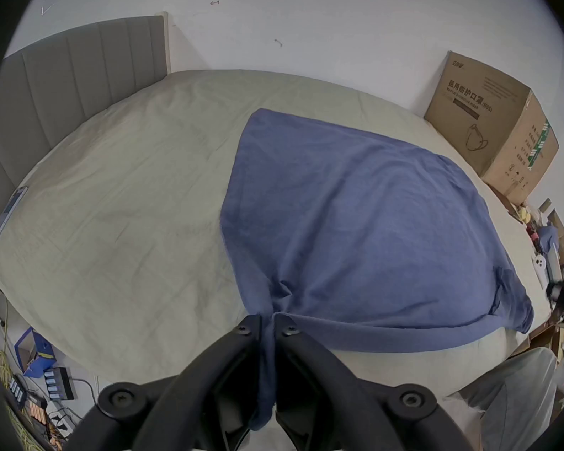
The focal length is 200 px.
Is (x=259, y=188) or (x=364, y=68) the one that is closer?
(x=259, y=188)

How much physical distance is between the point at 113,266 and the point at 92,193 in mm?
154

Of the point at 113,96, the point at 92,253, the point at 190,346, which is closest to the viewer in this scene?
the point at 190,346

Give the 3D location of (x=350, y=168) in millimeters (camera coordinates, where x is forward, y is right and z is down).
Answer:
(321, 116, -95)

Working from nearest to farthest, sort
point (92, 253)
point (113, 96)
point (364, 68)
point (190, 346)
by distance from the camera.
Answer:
point (190, 346) → point (92, 253) → point (113, 96) → point (364, 68)

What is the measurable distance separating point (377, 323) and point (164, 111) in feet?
1.932

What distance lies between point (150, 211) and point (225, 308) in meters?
0.152

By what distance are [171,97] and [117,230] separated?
51.0 centimetres

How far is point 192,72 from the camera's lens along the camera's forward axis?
761 mm

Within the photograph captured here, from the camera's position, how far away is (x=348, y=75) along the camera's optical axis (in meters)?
0.839

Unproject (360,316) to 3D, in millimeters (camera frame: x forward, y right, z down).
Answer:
(171, 76, 86)

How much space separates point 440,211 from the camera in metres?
0.302

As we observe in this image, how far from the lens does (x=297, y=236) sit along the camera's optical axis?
0.215 meters

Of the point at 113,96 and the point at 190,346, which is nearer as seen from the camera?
the point at 190,346

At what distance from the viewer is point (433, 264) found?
21.9 cm

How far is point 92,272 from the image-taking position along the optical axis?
5.86 inches

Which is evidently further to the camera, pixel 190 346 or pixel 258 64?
pixel 258 64

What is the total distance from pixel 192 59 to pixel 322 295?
124.1 cm

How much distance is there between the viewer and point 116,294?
14.5 cm

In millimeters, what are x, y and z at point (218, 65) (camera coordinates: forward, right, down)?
(814, -317, -857)

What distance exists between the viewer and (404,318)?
6.61 inches

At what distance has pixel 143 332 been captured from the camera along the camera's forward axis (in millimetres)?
132

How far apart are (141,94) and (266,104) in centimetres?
50.4
